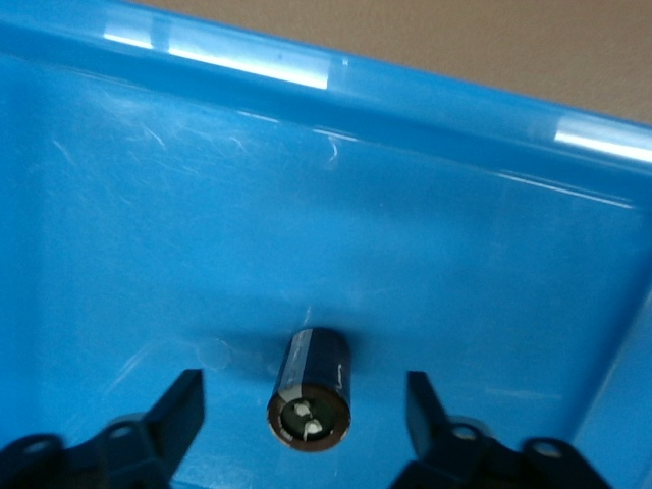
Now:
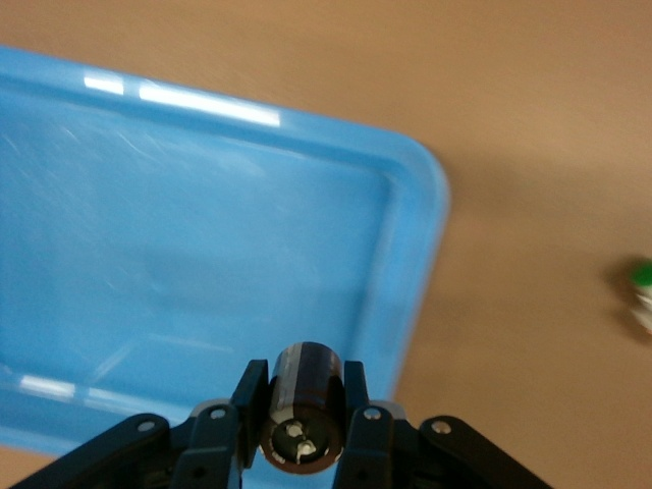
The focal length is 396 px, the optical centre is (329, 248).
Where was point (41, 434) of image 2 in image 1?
out of view
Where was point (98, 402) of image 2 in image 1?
out of view
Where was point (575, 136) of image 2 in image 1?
out of view
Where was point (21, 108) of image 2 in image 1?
[81, 91]
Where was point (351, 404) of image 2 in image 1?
on the gripper
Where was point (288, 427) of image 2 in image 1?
moved
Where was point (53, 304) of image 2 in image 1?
[113, 377]
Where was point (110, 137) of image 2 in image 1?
[216, 138]
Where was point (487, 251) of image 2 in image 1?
out of view
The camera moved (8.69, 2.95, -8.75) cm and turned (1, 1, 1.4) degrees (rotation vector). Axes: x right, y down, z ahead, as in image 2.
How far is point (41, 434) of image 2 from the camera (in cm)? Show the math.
In image 1: out of view, so can't triangulate
Depth ≈ 28.2 cm
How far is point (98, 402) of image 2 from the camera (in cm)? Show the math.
In image 1: out of view, so can't triangulate
Depth ≈ 29.3 cm
